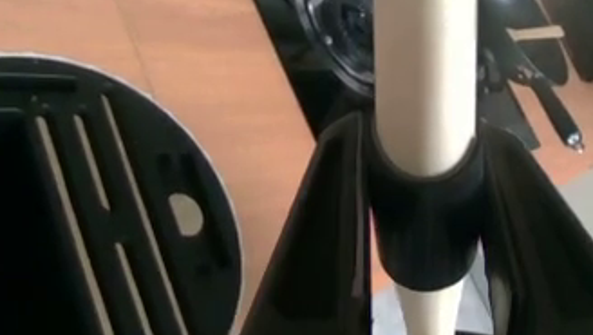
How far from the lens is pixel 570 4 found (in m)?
1.754

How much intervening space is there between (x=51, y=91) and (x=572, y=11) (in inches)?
73.32

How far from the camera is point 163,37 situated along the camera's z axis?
58.4 cm

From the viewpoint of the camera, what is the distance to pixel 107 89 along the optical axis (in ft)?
0.804

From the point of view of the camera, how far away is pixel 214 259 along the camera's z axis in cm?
25.1

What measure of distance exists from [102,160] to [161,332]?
0.224 feet

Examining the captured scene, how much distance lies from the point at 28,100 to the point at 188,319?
0.325ft

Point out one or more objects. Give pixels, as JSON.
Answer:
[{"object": "handle", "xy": [423, 0]}]

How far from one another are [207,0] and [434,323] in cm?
58.9

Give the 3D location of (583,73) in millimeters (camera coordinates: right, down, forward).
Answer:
(910, -300, 1743)

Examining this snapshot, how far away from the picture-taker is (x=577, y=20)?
5.725 ft

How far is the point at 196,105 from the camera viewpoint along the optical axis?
575 millimetres

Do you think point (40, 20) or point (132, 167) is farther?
point (40, 20)

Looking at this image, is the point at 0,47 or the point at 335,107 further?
the point at 335,107

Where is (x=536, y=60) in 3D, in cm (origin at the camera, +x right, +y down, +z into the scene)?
(41.7, -18.6, 96.8)

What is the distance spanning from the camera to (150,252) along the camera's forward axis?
23.0cm

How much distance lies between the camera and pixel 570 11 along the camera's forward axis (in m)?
1.755

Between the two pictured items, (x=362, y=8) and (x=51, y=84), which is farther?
(x=362, y=8)
